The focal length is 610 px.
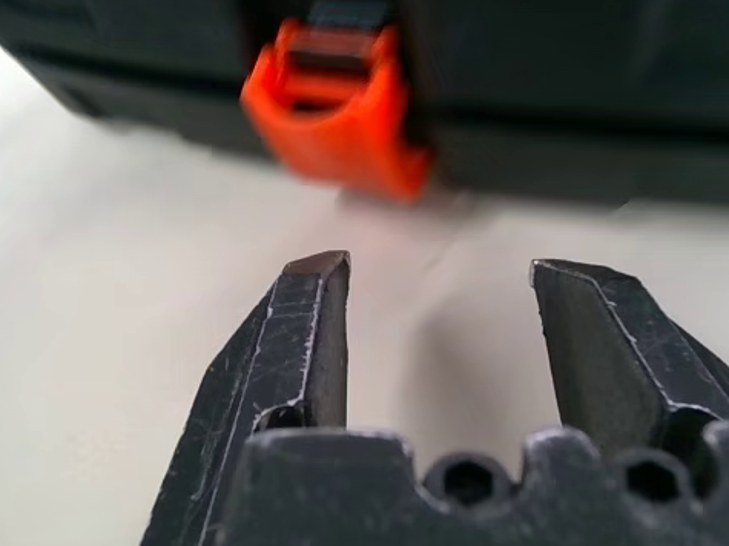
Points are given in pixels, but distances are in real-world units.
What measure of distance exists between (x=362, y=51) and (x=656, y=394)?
77 mm

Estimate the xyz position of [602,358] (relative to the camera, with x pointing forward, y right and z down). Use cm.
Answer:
(7.5, 3.0, 1.1)

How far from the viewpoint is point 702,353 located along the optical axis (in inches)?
2.67

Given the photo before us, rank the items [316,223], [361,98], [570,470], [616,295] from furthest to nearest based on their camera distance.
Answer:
[316,223] → [361,98] → [616,295] → [570,470]

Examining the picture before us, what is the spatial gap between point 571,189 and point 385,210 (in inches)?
1.67

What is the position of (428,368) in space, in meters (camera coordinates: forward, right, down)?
(0.116, 0.012, 0.018)

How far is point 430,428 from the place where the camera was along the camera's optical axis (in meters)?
0.11

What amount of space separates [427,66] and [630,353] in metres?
0.06

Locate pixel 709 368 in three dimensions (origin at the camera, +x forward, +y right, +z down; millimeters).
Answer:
(65, 38, 11)

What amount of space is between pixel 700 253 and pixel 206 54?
0.11 meters

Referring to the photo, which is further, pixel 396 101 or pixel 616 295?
pixel 396 101

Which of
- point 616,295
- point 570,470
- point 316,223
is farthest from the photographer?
point 316,223

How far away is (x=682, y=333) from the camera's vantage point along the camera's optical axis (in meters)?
0.07

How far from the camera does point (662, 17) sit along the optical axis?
3.47 inches

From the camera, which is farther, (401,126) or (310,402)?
(401,126)

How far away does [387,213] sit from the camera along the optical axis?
143mm

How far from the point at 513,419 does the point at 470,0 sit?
0.07m

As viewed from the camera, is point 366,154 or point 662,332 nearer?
point 662,332

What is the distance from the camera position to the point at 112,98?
164mm

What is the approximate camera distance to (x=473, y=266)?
0.423ft

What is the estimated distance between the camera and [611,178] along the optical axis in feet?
0.40

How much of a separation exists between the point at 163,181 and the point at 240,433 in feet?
0.40

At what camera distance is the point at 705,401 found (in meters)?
0.06
